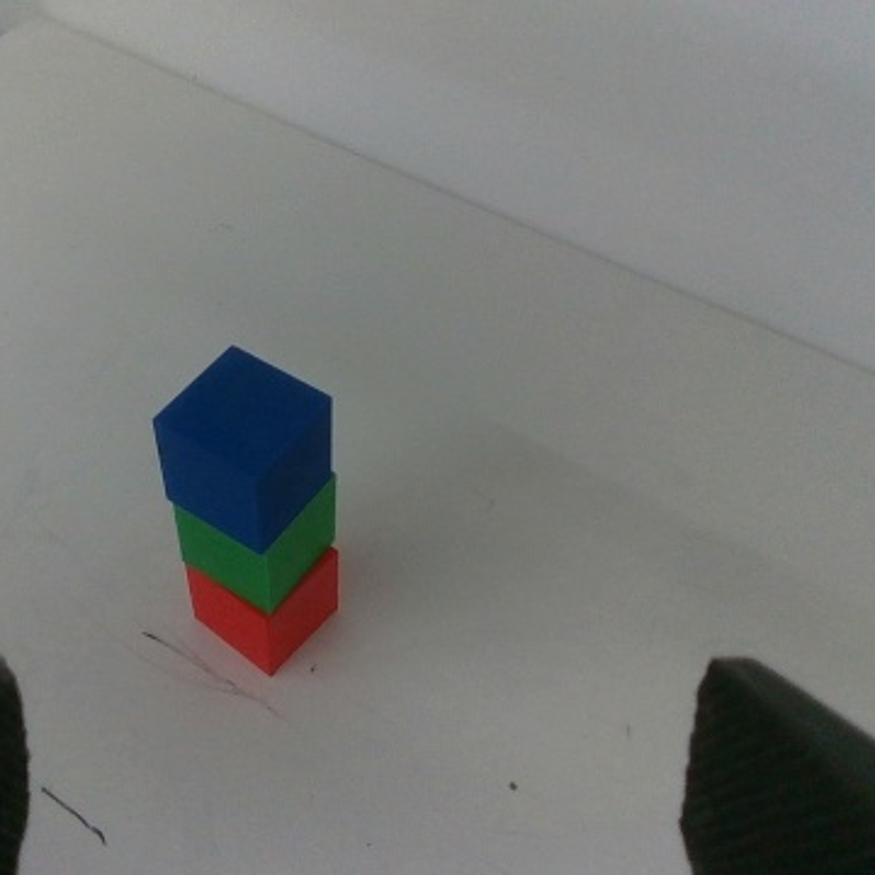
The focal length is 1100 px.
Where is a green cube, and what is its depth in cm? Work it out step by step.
Location: (258, 574)
Opposite edges: (194, 565), (334, 537)
Size in pixels = sqrt((334 - 194)**2 + (565 - 537)**2) = 143 px
Physical size ~ 6.3 cm
Depth = focal length * physical size / size in pixels = 1100 * 6.3 / 143 = 48.5 cm
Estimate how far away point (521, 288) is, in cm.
68.1
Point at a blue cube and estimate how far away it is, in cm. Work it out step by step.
Location: (241, 433)
Opposite edges: (170, 401), (318, 490)
Size in pixels = sqrt((318 - 170)**2 + (490 - 401)**2) = 173 px
Physical size ~ 6.9 cm
Depth = focal length * physical size / size in pixels = 1100 * 6.9 / 173 = 43.9 cm
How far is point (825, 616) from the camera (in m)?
0.530
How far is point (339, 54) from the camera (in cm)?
72.6
